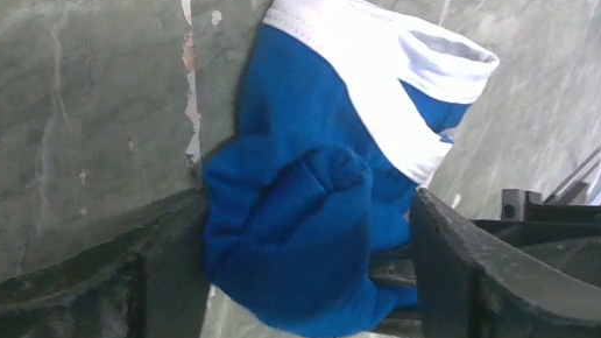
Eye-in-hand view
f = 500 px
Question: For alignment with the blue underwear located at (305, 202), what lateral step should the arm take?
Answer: left by 0.1 cm

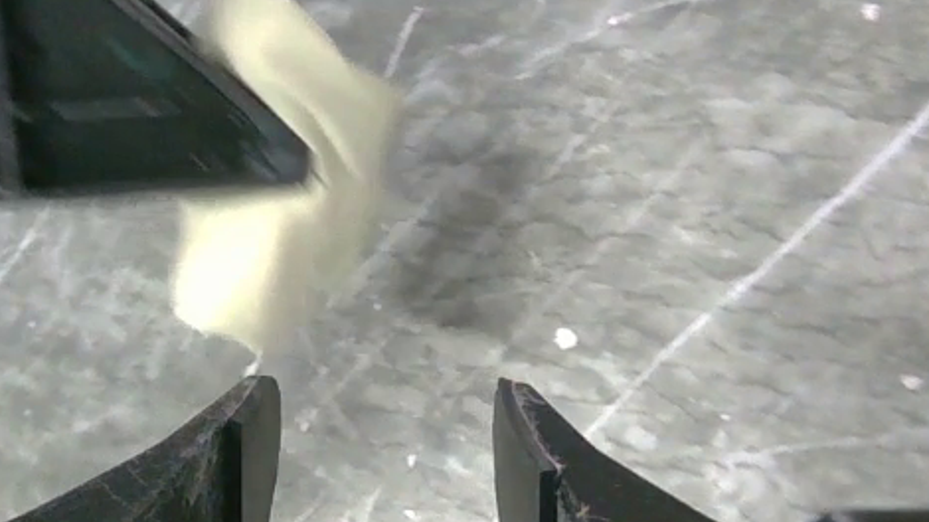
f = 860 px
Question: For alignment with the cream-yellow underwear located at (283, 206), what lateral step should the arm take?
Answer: left by 3.4 cm

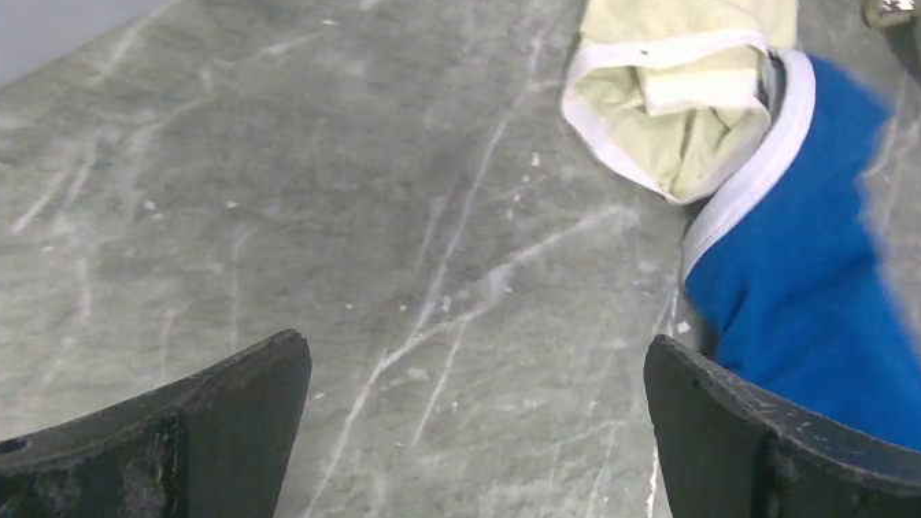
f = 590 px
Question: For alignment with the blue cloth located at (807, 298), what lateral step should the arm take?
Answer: right by 17.3 cm

